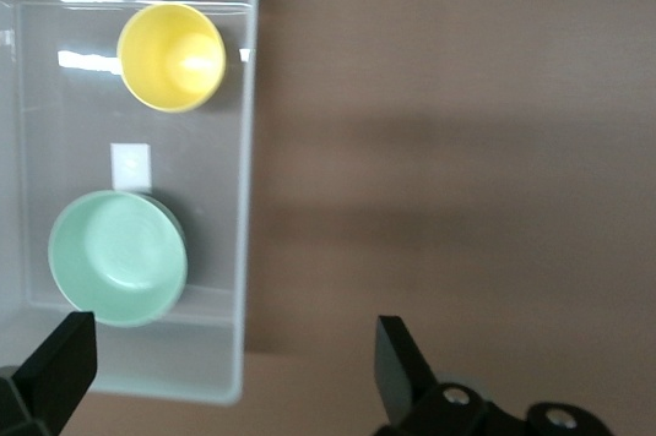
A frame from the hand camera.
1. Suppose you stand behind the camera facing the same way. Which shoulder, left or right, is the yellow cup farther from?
right
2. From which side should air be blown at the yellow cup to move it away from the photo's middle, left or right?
right
